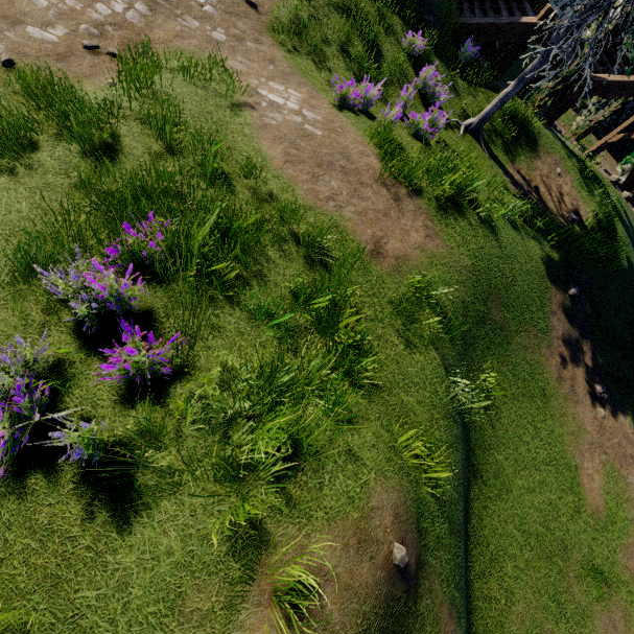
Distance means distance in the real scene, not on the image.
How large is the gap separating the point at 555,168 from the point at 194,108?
10.7 metres

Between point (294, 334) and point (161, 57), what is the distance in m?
6.14

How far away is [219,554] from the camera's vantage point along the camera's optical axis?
8.50 ft

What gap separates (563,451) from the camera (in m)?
6.76

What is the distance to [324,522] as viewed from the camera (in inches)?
113

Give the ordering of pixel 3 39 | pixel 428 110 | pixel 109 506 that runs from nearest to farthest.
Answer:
pixel 109 506
pixel 3 39
pixel 428 110

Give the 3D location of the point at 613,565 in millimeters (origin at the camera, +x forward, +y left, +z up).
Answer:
(6061, -5424, -4547)

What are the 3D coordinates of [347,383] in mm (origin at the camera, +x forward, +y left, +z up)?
(3669, -334, -737)

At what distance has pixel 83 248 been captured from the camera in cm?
390

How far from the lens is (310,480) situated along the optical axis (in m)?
3.02

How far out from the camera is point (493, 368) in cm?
650

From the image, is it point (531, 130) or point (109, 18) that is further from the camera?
point (531, 130)

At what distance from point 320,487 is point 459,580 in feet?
7.85

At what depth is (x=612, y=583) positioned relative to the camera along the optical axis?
19.3ft

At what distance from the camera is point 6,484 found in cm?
270

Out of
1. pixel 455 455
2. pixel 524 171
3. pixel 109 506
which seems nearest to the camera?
pixel 109 506

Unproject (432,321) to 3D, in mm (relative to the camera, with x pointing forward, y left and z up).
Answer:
(5063, -1759, -66)

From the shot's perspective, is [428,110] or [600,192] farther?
[600,192]

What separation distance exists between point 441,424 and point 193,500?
319 centimetres

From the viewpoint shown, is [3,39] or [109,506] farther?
[3,39]

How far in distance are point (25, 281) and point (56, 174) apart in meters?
1.83

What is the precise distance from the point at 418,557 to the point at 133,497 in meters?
2.78

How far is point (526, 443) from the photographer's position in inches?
252
